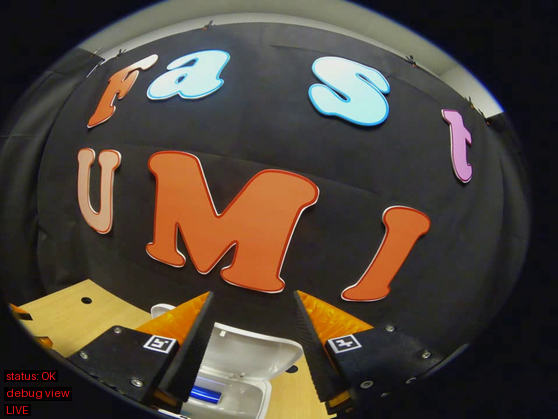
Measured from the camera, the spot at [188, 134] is 325 mm away.
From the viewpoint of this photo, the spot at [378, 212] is 350 mm away.
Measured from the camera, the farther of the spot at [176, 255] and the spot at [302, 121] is the spot at [176, 255].
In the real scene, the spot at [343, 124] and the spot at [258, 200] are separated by 243 mm, point to point.
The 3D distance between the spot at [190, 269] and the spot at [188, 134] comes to 349 mm.
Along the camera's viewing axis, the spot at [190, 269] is 389 mm out.
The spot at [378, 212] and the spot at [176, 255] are 460 mm apart.
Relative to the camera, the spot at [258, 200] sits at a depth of 342 mm.
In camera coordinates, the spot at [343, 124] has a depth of 321 mm.
